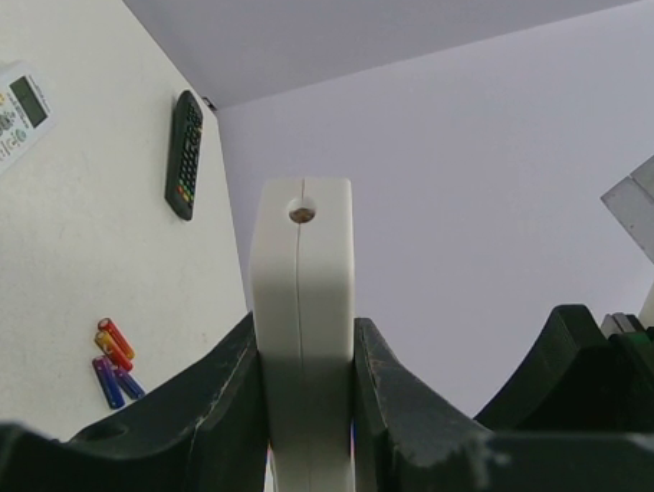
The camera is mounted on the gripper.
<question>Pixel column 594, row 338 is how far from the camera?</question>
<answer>6.7 inches</answer>
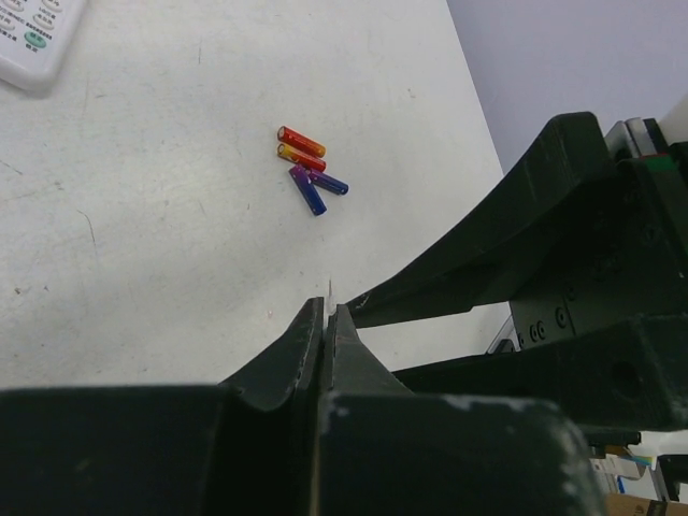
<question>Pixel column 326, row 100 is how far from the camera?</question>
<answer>14.8 inches</answer>
